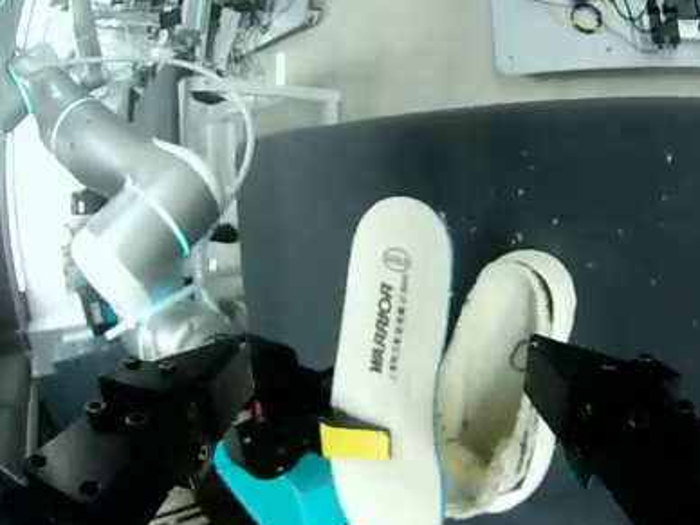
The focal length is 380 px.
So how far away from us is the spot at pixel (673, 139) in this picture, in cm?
About 17.7 centimetres
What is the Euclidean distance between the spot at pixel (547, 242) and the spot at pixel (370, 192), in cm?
About 20.7 centimetres
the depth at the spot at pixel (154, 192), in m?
About 0.335 metres
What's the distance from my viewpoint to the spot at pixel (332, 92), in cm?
About 150.1 centimetres
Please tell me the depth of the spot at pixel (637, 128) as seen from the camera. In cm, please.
About 19.6 centimetres
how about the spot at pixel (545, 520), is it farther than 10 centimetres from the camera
Yes
